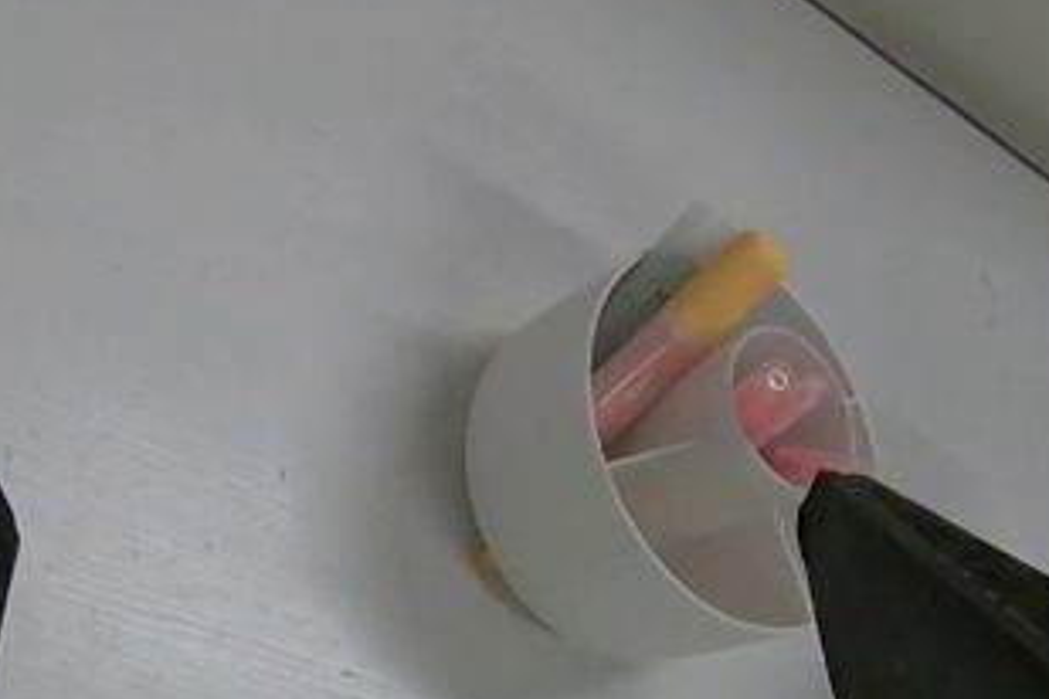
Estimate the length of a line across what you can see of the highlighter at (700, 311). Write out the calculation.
True span ~ 8.6 cm
Opposite edges: (594, 413), (773, 242)
Span in pixels = sqrt((773 - 594)**2 + (413 - 242)**2) = 248 px
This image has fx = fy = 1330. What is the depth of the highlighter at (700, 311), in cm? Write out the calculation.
Depth = focal length * true span / span in pixels = 1330 * 8.6 / 248 = 46.1 cm
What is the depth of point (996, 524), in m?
0.72
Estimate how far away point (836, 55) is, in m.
0.79
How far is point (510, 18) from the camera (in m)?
0.63
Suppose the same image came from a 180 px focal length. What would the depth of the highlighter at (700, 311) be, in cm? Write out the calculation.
Depth = focal length * true span / span in pixels = 180 * 8.6 / 248 = 6.2 cm
